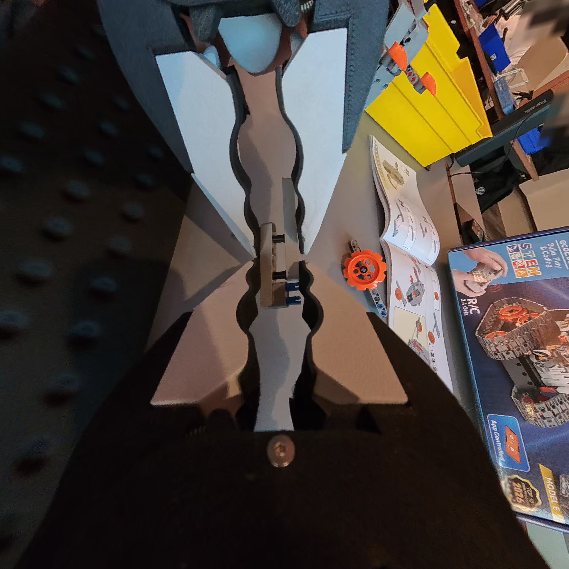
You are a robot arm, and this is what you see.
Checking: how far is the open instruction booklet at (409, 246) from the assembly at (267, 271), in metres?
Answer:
approximately 0.265 metres
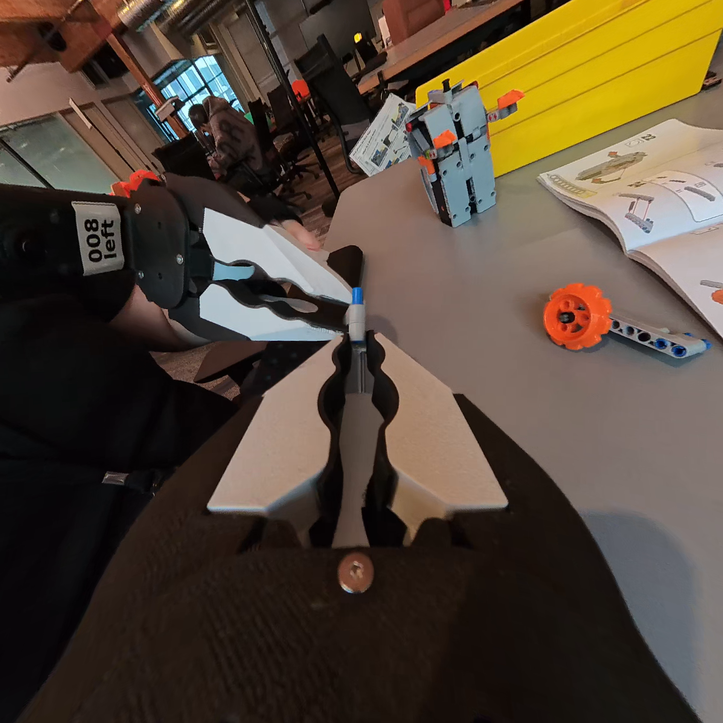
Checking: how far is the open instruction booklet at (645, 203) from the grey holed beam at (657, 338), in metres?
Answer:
approximately 0.133 metres
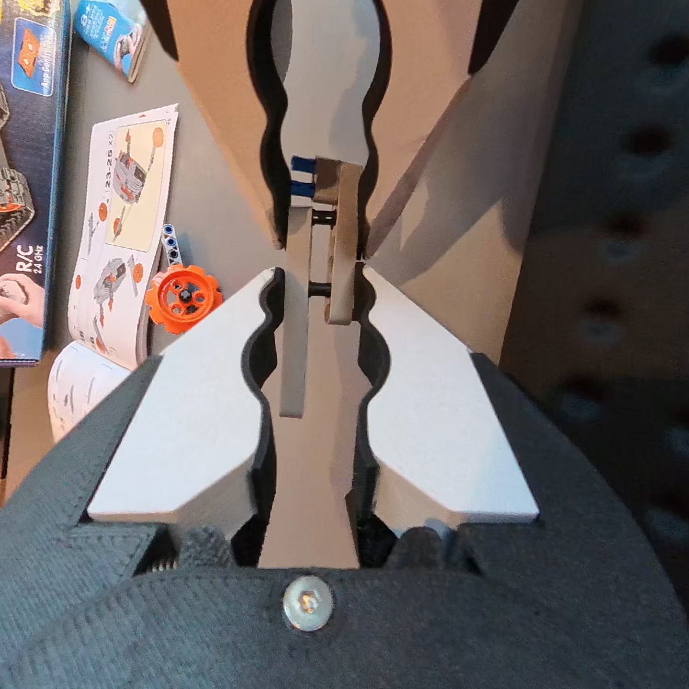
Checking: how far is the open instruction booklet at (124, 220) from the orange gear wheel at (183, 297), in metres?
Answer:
approximately 0.127 metres
